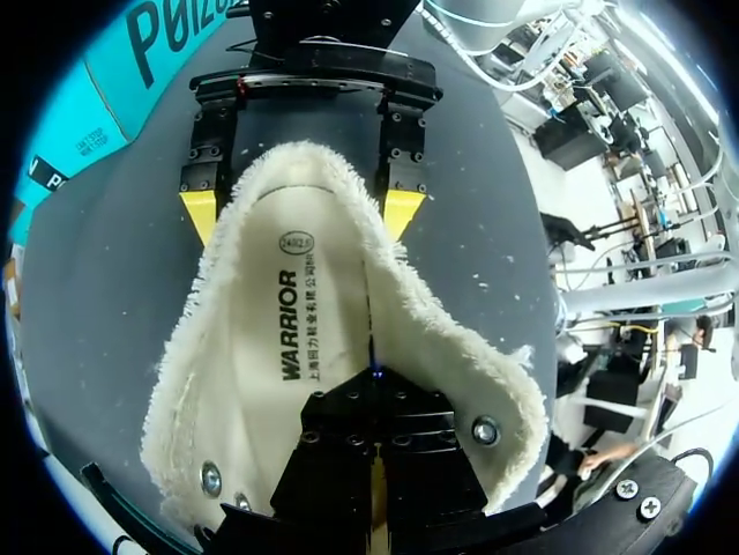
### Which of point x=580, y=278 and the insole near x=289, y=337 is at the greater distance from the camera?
Point x=580, y=278.

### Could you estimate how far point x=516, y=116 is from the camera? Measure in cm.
126.6 cm.

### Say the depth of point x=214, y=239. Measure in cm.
8.2 cm.

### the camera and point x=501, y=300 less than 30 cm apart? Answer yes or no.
Yes.

